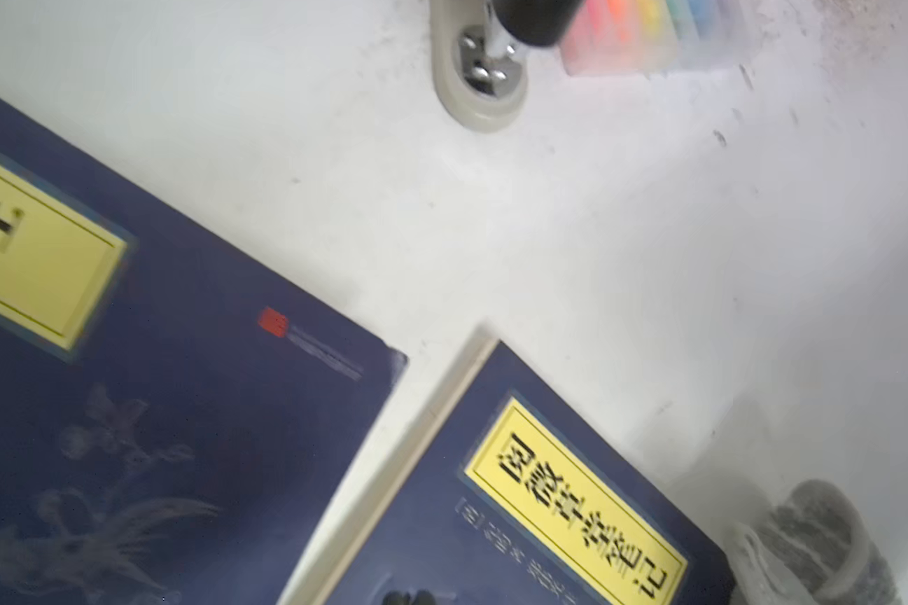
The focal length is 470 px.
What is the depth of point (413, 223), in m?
0.167
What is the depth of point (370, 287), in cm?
16.0
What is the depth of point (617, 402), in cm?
18.5
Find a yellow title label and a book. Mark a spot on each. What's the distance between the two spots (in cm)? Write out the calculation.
Yellow title label: pixel (528, 472), depth: about 16.7 cm
Book: pixel (580, 586), depth: about 16.8 cm
Offset in the image plane: about 4.3 cm
Depth offset = 16.8 - 16.7 = 0.1 cm
Total distance = sqrt(offset in the image plane^2 + depth offset^2) = sqrt(4.3^2 + 0.1^2) = 4.3 cm
